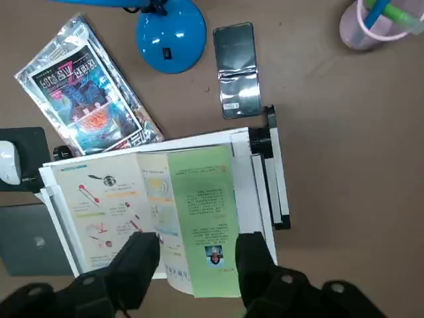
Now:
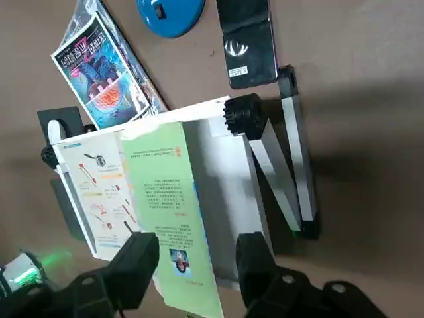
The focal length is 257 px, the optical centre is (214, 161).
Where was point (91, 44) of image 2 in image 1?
[78, 68]
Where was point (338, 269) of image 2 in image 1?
[301, 249]
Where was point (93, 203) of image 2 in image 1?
[90, 224]
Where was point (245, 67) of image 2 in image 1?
[237, 103]
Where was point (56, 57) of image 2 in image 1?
[33, 77]
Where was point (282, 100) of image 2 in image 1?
[270, 129]
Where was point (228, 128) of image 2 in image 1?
[250, 150]
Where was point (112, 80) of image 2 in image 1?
[101, 104]
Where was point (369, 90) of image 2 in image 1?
[321, 124]
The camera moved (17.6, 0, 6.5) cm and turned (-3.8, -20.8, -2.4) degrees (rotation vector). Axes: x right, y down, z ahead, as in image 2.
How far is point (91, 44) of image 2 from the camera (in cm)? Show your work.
Same point in image 1: (78, 68)
Lens distortion: small
Corrected for the turn = (78, 68) rotated by (3.8, 20.8, 2.4) degrees = (184, 56)
Disparity in x = 184 - 91 = 93 px
Pixels from centre = 184 - 214 = -30 px
Depth = (focal length × move right - pixels from centre × move ahead) / disparity = (257 × 17.6 - (-30) × 6.5) / 93 = (4523.2 - (-195)) / 93 = 4718.2 / 93 = 50.7 cm
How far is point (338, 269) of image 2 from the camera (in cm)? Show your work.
Same point in image 1: (301, 249)
Lens distortion: small
Corrected for the turn = (301, 249) rotated by (3.8, 20.8, 2.4) degrees = (417, 254)
Disparity in x = 417 - 338 = 79 px
Pixels from centre = 417 - 214 = 203 px
Depth = (focal length × move right - pixels from centre × move ahead) / disparity = (257 × 17.6 - 203 × 6.5) / 79 = (4523.2 - 1319.5) / 79 = 3203.7 / 79 = 40.6 cm
